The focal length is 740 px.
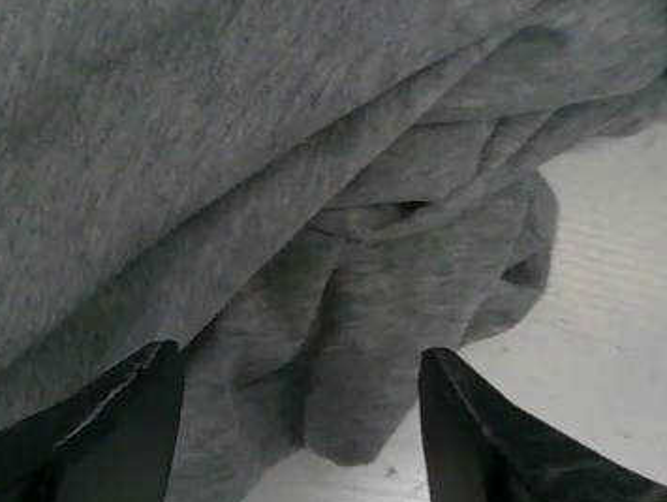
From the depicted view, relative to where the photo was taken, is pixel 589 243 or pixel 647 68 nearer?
pixel 647 68

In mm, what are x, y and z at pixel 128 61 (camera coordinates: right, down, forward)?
(-40, -37, 145)

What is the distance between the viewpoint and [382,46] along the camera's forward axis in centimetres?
13.3

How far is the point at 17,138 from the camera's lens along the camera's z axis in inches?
5.94

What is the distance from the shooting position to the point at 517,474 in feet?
0.268

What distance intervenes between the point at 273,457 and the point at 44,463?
0.373ft

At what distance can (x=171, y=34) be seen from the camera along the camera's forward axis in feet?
0.464

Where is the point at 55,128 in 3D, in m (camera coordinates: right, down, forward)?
(-0.057, -0.025, 0.151)

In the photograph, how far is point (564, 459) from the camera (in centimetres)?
8.7

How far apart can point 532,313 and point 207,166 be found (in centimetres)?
10.7

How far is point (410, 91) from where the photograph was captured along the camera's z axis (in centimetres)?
13.7

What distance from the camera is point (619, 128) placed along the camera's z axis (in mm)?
196

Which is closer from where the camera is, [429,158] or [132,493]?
[132,493]

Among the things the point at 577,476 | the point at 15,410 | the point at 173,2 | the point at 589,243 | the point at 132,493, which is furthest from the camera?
the point at 589,243

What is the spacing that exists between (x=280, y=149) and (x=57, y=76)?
0.047m

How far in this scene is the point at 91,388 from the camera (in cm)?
11.6

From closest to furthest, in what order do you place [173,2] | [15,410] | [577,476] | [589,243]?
[577,476] → [173,2] → [15,410] → [589,243]

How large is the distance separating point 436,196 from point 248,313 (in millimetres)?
50

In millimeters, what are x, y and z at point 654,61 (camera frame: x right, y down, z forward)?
(61, -36, 142)

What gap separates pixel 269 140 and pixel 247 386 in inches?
2.63

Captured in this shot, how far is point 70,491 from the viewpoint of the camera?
0.089 meters

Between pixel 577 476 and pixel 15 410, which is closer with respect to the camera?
pixel 577 476
